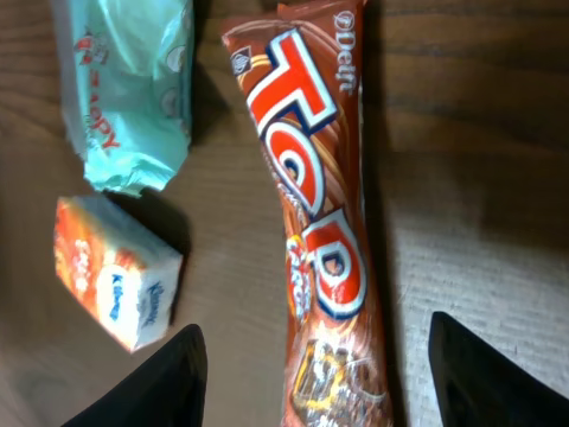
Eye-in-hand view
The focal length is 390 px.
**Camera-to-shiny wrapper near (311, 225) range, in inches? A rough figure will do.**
5

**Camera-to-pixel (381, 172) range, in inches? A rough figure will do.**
5

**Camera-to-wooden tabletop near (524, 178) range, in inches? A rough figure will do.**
4

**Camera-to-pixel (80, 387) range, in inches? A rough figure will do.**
11

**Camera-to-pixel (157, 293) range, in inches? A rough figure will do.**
7

